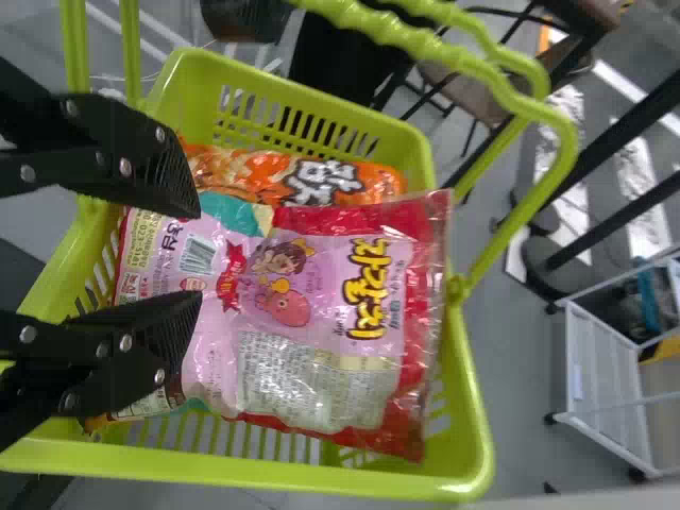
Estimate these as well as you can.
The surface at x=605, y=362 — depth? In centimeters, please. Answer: 166.2 cm
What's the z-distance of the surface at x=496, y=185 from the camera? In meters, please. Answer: 2.209 m
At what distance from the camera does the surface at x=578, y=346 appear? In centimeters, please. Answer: 164.5 cm
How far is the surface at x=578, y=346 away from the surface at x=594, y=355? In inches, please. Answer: 3.1 in
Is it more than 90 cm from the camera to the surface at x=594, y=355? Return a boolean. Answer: True
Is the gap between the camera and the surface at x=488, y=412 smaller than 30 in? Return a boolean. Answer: False
